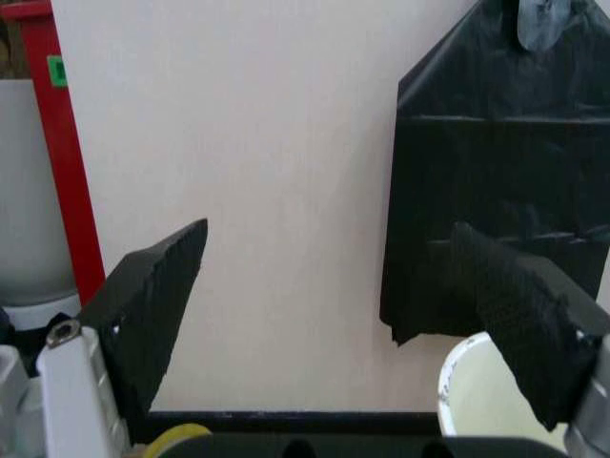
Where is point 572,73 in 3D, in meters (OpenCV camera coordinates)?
(0.311, -0.140, 0.358)

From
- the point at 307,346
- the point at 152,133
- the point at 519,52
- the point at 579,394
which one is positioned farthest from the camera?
the point at 307,346

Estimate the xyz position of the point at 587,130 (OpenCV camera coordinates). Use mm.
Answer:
(342, -94, 374)

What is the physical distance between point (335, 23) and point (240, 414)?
0.52 meters

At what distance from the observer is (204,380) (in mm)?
556

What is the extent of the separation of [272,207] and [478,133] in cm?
28.5

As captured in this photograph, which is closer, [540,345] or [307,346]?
[540,345]

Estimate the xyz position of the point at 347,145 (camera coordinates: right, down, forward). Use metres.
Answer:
(0.058, -0.094, 0.440)

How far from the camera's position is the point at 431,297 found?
0.43 meters

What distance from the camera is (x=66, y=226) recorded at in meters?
0.63

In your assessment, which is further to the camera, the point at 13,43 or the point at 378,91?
the point at 13,43

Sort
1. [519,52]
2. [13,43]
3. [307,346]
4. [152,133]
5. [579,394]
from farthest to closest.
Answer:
[13,43]
[307,346]
[152,133]
[519,52]
[579,394]

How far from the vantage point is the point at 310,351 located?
1.762ft

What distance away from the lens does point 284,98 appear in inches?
16.66

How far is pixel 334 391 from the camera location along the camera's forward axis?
0.56 metres

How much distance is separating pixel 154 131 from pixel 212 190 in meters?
0.10

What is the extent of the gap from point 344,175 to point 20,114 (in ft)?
2.19

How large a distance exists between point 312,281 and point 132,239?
0.29m

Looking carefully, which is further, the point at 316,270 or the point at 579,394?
the point at 316,270

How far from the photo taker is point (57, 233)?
2.286ft

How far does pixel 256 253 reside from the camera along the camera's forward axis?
487mm

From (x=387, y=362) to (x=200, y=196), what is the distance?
0.38 m

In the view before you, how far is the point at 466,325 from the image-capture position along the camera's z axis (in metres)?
0.43
